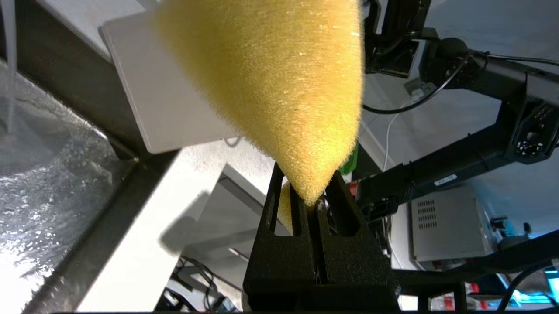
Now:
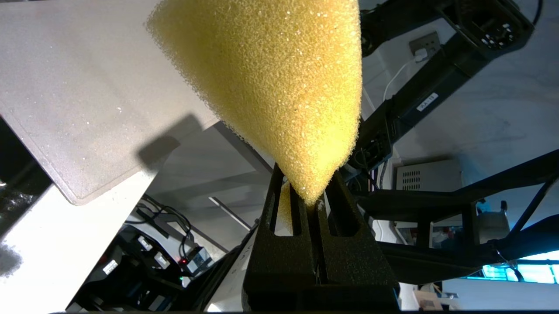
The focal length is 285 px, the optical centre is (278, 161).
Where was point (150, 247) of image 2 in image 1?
[176, 301]
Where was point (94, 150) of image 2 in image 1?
[125, 244]
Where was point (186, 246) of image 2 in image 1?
[210, 297]
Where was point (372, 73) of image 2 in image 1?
[373, 114]
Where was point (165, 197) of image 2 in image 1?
[188, 250]
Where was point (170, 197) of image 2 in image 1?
[192, 250]
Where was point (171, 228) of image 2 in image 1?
[194, 280]
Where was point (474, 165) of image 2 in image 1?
[489, 188]
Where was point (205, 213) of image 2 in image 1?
[226, 262]
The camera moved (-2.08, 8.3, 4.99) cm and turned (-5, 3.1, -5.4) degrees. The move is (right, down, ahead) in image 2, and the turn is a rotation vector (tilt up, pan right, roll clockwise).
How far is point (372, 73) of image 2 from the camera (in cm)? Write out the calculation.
Match in image 1: (373, 114)
Lens distortion: small
Corrected for the turn = (373, 114) rotated by (5, -3.1, 5.4) degrees = (363, 98)
Shift in y = 98 - 73 = 25 px
Pixels from centre = 98 - 161 = -63 px
Depth = (focal length · move down - pixels from centre · move ahead) / shift = (285 · 8.3 - (-63) · 4.99) / 25 = (2365.5 - (-314.37)) / 25 = 2679.87 / 25 = 107.2 cm
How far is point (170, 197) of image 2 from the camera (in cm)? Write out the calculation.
Match in image 1: (192, 250)
Lens distortion: small
Corrected for the turn = (192, 250) rotated by (5, -3.1, 5.4) degrees = (170, 216)
Shift in y = 216 - 197 = 19 px
Pixels from centre = 216 - 161 = 55 px
Depth = (focal length · move down - pixels from centre · move ahead) / shift = (285 · 8.3 - 55 · 4.99) / 19 = (2365.5 - 274.45) / 19 = 2091.05 / 19 = 110.1 cm
